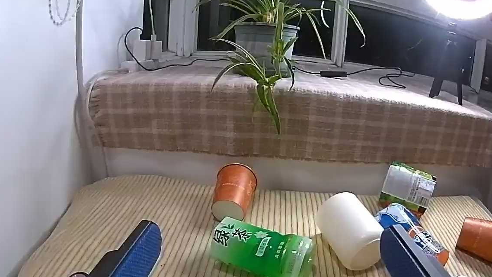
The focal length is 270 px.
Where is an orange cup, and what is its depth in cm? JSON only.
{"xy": [237, 181], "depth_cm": 42.3}
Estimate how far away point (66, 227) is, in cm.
33.1
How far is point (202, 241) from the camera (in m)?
0.36
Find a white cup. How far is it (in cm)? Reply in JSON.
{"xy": [352, 232], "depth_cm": 31.4}
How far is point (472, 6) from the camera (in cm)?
43.1
